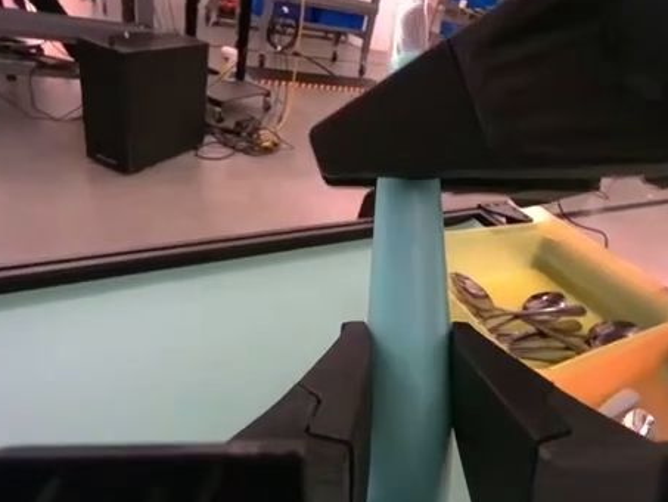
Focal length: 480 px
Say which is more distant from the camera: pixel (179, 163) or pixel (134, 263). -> That's pixel (179, 163).
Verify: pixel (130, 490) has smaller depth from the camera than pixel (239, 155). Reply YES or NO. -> YES
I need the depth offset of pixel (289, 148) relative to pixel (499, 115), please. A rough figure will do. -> That's about 296 cm.
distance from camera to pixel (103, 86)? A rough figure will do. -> Roughly 215 cm.
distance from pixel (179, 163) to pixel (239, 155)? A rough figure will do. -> That's roughly 36 cm.
